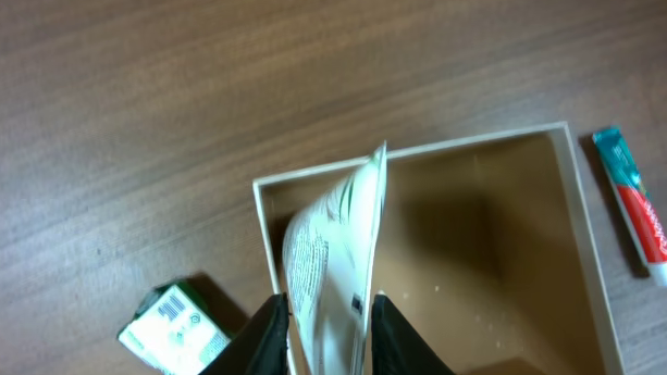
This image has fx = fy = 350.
The depth of point [654, 116] is 0.326 m.
From the look of it, point [517, 194] is 0.261 m from the camera.
Relative to the camera, point [455, 141] sits at a depth of 0.200 m.
